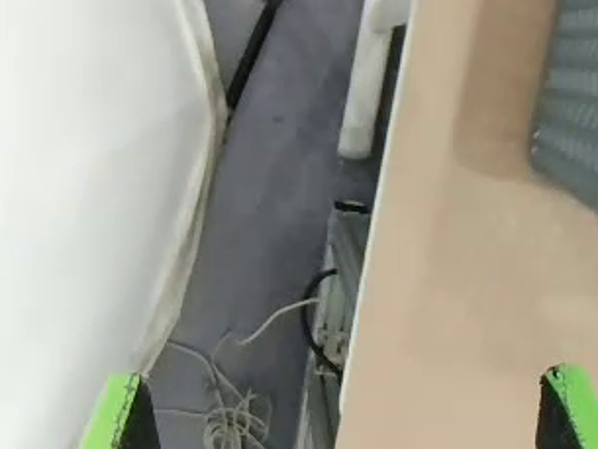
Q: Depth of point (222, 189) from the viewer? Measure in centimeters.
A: 132.7 cm
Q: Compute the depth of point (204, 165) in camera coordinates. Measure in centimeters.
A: 120.6 cm
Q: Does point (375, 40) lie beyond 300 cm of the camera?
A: no
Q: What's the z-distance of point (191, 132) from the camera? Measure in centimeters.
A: 110.5 cm
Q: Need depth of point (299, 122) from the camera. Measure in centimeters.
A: 130.0 cm
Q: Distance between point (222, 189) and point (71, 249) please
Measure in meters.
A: 0.689 m
